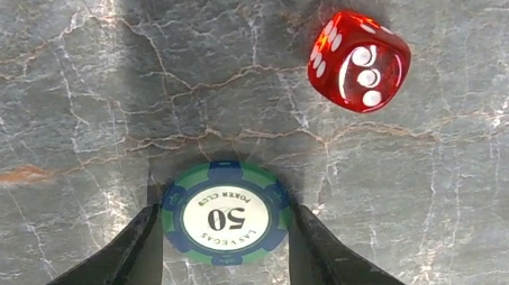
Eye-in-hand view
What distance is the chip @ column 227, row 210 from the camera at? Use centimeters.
Its depth is about 14.5 centimeters.

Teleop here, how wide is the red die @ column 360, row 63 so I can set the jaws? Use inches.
Looks like 0.9 inches.

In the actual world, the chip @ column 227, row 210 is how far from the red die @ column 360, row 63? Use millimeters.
Close to 61 millimeters.

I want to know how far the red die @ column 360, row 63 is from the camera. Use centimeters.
Somewhere near 10.4 centimeters.

